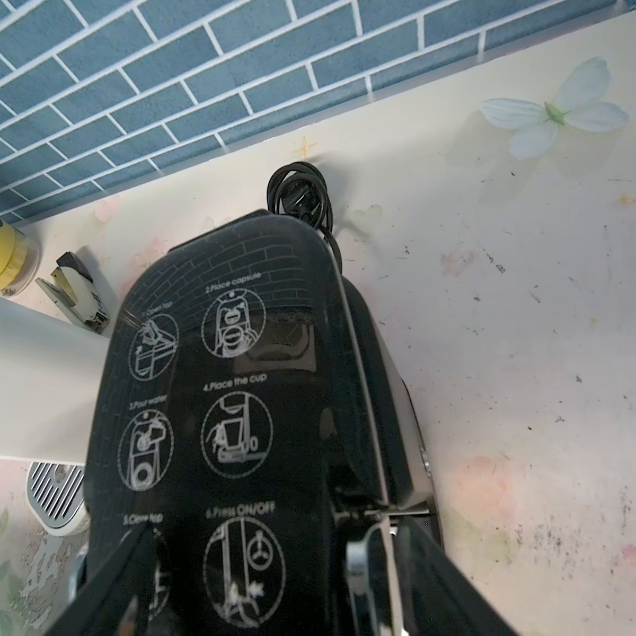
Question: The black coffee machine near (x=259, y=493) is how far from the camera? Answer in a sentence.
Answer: Along the camera's viewing axis, the black coffee machine is 9 centimeters out.

